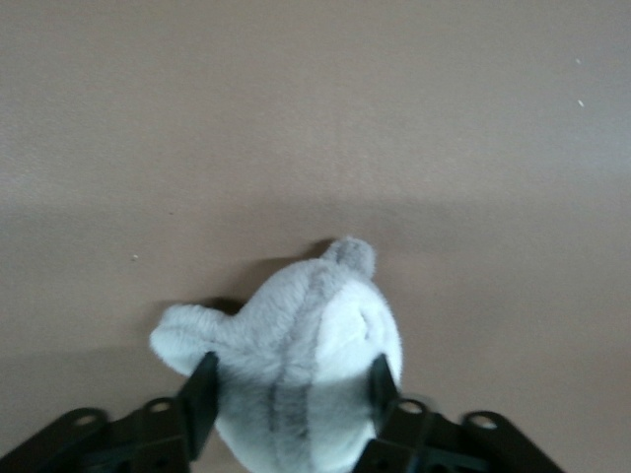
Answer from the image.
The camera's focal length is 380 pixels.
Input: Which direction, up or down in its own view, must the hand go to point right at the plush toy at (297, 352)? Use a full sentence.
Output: To point straight at the plush toy at (297, 352), the robot's hand shifts in its camera picture up.
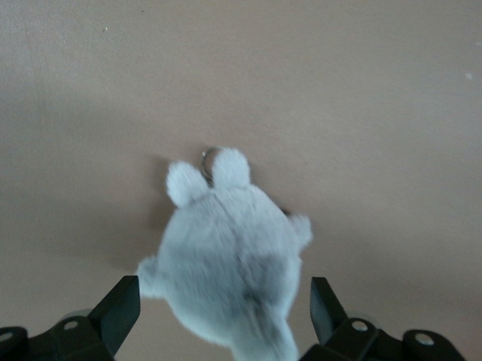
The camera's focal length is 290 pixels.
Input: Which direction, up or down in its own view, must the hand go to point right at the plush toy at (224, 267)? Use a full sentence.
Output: To point straight at the plush toy at (224, 267), the robot's hand shifts in its camera picture up.
